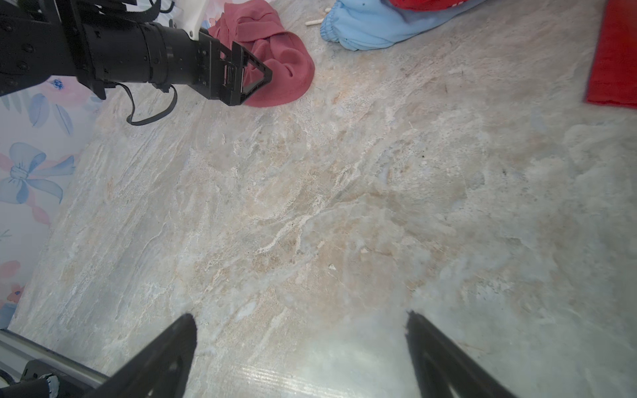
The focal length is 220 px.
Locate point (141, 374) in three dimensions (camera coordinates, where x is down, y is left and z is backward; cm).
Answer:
(5.2, 5.0, -7.0)

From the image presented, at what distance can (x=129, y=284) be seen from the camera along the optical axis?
0.392m

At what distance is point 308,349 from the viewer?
0.833 feet

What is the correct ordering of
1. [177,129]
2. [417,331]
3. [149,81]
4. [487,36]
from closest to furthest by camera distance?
[417,331] → [149,81] → [487,36] → [177,129]

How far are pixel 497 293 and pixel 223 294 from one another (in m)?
0.315

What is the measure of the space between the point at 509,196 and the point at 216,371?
38.7cm

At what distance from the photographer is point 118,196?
48.7 centimetres

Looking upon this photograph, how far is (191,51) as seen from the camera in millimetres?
263

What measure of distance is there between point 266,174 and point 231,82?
128 millimetres

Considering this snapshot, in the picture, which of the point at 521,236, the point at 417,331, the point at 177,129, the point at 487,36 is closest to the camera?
the point at 417,331

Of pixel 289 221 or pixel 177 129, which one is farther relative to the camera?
pixel 177 129

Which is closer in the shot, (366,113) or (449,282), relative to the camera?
(449,282)

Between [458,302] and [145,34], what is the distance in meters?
0.401

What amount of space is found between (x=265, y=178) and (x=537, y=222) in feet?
1.047

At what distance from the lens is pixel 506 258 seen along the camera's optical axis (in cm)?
21.3

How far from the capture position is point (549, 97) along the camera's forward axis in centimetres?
23.9

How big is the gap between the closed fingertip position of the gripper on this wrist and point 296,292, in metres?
0.193

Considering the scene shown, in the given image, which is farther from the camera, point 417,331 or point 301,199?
point 301,199

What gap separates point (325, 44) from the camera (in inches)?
15.45

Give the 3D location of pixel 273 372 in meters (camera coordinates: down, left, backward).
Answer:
(0.190, 0.033, -0.260)

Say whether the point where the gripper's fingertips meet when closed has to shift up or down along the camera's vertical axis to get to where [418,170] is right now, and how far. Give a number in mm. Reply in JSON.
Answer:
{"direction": "up", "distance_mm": 82}

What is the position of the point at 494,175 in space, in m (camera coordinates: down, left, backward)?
(-0.023, -0.204, -0.237)

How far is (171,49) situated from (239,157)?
6.62 inches

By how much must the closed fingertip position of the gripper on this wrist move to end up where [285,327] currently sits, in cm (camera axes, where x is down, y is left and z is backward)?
(9.6, 1.9, -17.6)

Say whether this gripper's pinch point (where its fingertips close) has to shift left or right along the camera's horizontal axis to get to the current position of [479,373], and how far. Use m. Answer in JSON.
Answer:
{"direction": "right", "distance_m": 0.052}

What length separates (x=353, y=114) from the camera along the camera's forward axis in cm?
32.5

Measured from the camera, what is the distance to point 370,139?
0.994 ft
